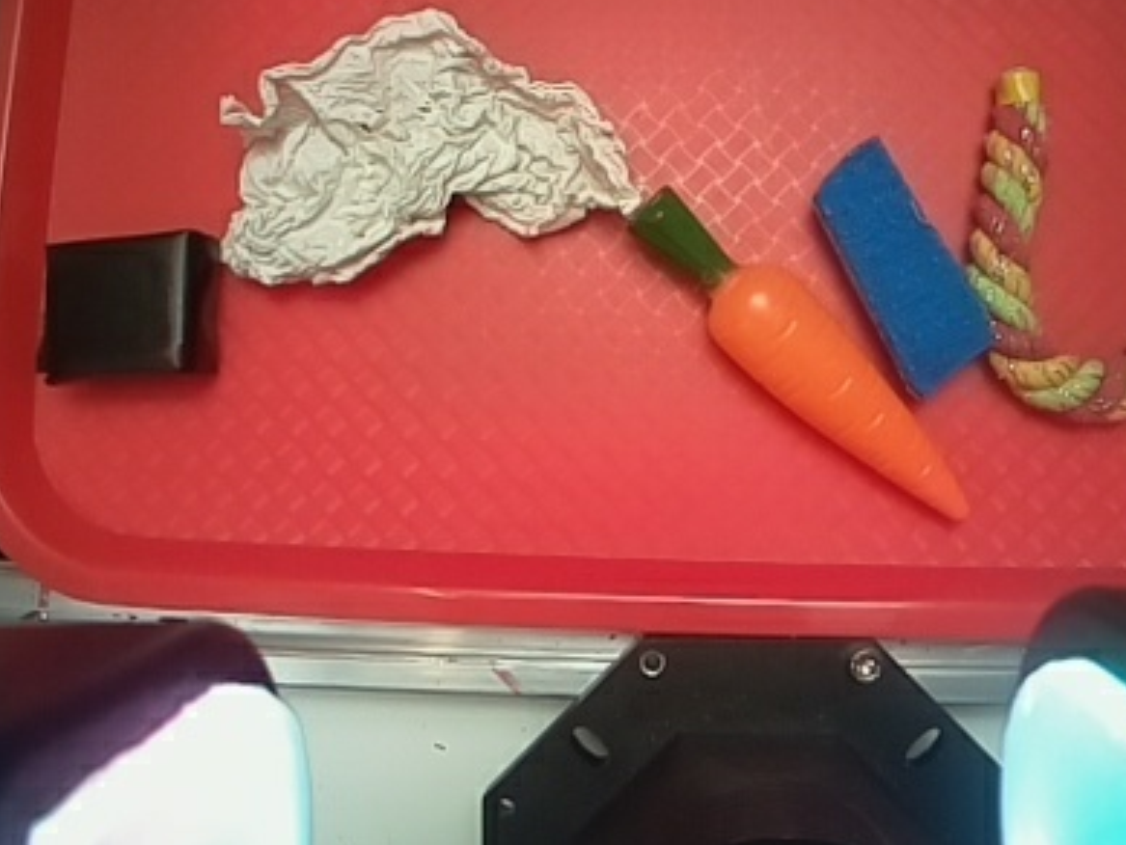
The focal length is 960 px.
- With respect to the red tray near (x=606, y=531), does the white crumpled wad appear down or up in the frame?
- Up
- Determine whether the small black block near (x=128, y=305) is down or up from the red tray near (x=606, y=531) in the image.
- Up
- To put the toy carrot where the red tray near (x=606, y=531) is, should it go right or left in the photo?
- Left
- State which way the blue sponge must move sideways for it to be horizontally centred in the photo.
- Left
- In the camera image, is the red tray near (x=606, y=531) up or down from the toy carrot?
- Down
